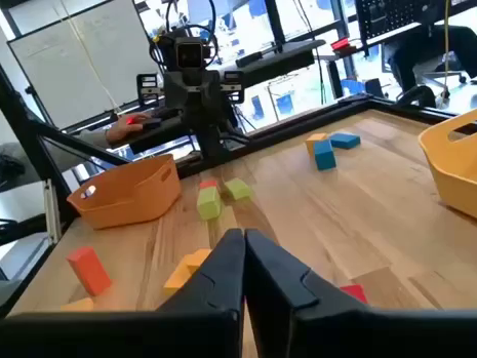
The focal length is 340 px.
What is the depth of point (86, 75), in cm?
305.2
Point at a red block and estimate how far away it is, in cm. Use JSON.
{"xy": [83, 260], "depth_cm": 43.3}
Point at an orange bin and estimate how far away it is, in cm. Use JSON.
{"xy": [127, 201], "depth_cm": 59.0}
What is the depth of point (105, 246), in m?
0.578
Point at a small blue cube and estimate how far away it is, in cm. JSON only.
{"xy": [344, 140], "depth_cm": 59.9}
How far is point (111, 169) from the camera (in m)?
0.721
